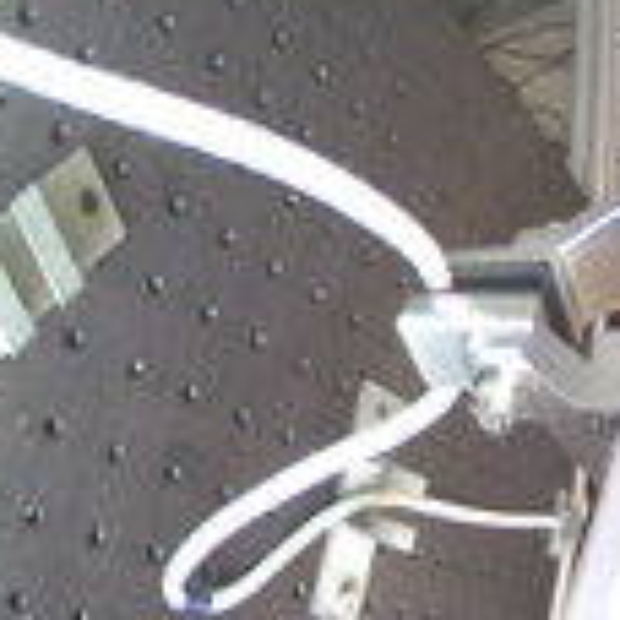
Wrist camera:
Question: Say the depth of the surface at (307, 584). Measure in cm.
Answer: 25.6 centimetres.

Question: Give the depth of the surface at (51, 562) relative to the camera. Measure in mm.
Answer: 189 millimetres.

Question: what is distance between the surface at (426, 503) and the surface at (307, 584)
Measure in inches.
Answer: 3.1 inches.

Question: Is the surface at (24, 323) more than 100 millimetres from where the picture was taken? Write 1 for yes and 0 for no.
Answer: 1

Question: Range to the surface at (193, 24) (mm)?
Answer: 227 millimetres.

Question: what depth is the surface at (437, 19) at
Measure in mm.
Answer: 321 millimetres.

